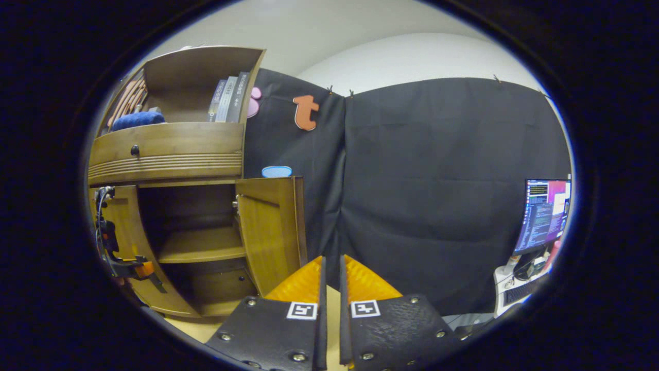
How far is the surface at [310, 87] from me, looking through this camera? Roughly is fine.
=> 101 cm
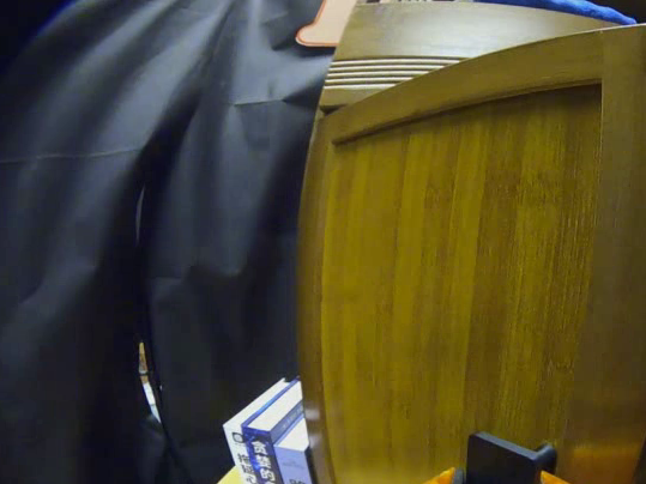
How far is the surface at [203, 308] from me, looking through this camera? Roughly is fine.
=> 65 cm
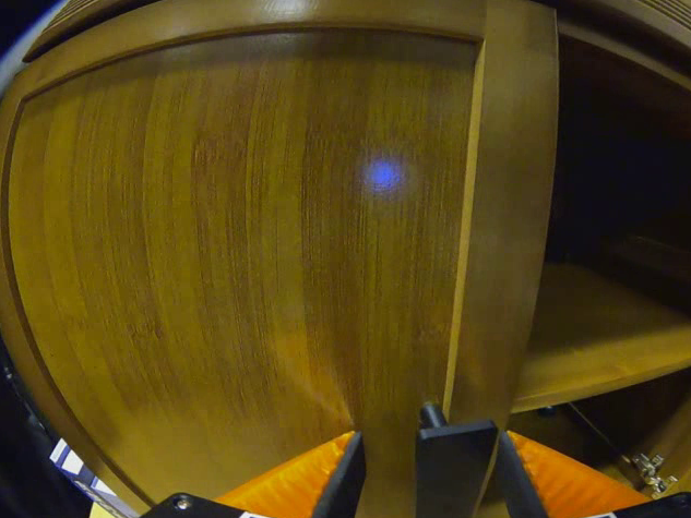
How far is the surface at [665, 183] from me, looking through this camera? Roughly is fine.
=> 24 cm
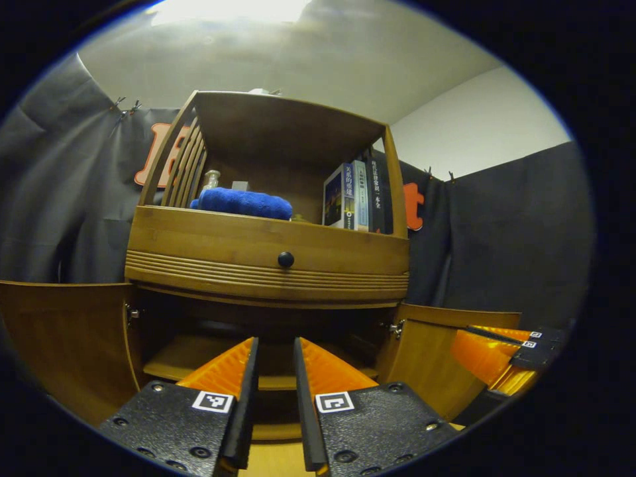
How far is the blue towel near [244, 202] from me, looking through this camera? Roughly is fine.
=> 35 cm
